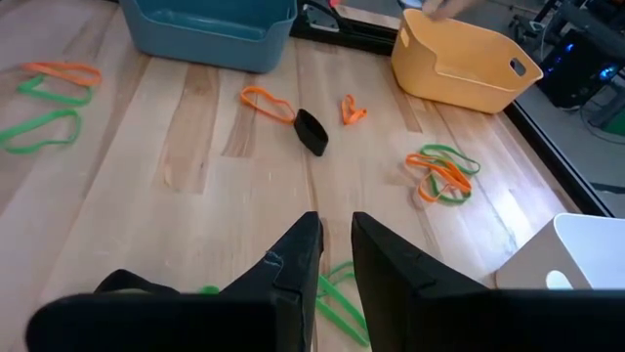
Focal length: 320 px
From the image, the width of the yellow basket at (461,66) is estimated at 20 cm.
From the camera's viewpoint, the farther of the teal basket at (193,20) and the yellow basket at (461,66) is the yellow basket.
